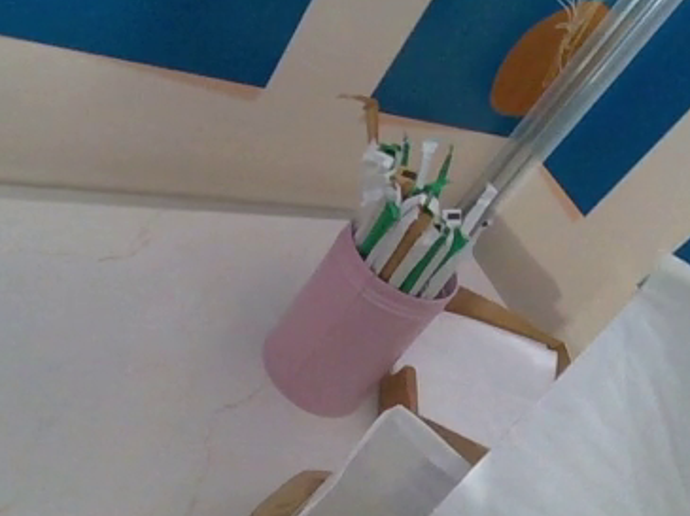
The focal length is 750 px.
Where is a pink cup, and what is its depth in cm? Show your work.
Location: (348, 326)
Edges: (300, 290), (398, 357)
Size in the image = √((398 - 300)² + (357 - 290)²) = 119 px
True size ≈ 9.8 cm
Distance from the camera = focal length · true size / size in the image = 750 · 9.8 / 119 = 61.8 cm
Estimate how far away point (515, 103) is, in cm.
90.3
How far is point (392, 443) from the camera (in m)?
0.30
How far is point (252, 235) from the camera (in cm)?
76.7
